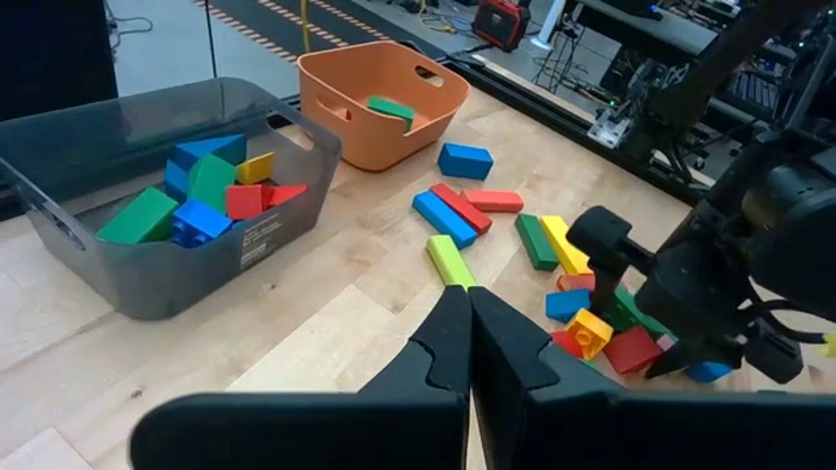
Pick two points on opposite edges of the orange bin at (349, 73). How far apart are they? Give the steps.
Real size ≈ 18.1 cm
Edge pixels: (300, 60), (437, 138)
Size in pixels = √((437 − 300)² + (138 − 60)²) = 158 px
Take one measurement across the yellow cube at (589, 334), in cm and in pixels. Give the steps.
Real size ≈ 3.6 cm
Edge pixels: (573, 318), (603, 348)
Size in pixels = √((603 − 573)² + (348 − 318)²) = 42 px
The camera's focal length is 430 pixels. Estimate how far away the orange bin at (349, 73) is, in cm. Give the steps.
Depth = focal length × real size / size in pixels = 430 × 18.1 / 158 = 49.3 cm
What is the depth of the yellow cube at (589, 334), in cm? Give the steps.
Depth = focal length × real size / size in pixels = 430 × 3.6 / 42 = 36.9 cm
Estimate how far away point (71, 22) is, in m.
1.151
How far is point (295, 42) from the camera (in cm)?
265.9
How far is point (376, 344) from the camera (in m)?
0.321
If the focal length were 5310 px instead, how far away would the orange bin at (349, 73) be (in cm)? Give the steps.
Depth = focal length × real size / size in pixels = 5310 × 18.1 / 158 = 608.3 cm
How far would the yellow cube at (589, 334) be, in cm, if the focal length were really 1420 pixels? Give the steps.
Depth = focal length × real size / size in pixels = 1420 × 3.6 / 42 = 121.7 cm
